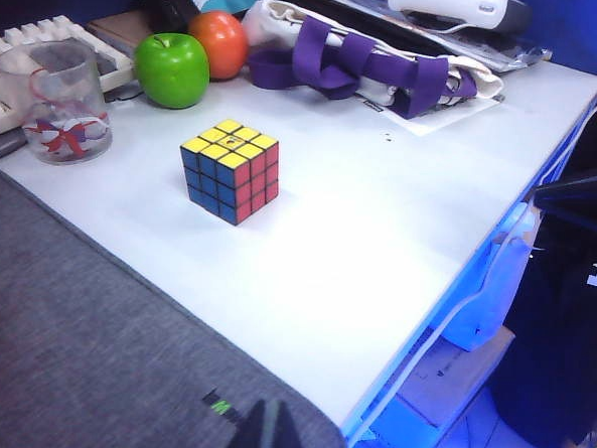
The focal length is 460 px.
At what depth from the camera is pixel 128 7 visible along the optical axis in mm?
680

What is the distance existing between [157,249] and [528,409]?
3.018 feet

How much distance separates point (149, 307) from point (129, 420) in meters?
0.074

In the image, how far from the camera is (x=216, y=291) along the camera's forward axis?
332 millimetres

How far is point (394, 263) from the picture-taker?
36.0cm

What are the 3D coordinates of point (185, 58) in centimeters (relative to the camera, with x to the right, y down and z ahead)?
(-12.0, -17.7, 49.6)

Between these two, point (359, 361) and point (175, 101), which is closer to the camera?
point (359, 361)

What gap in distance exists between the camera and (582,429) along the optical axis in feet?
2.947

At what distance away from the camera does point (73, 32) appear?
54.3 cm

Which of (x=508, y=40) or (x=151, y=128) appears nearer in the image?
(x=151, y=128)

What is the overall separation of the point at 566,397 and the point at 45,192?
3.136 feet

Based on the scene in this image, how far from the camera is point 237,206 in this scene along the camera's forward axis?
37.3 cm

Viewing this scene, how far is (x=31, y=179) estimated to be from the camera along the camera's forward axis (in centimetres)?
42.2

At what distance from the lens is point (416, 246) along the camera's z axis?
375 mm

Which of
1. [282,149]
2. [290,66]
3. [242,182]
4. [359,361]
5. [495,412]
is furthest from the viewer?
[495,412]

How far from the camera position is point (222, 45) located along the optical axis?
545mm

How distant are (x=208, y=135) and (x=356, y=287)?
0.572 ft

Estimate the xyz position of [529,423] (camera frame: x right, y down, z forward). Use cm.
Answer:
(49.4, 42.8, 96.7)

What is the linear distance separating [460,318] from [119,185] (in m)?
0.556

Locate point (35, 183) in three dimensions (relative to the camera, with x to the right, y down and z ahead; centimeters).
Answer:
(-23.3, -3.6, 41.8)

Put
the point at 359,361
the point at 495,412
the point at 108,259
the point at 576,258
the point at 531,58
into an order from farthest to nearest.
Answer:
the point at 495,412 → the point at 576,258 → the point at 531,58 → the point at 108,259 → the point at 359,361

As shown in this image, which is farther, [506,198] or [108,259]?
[506,198]

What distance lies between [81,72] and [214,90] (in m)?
0.189
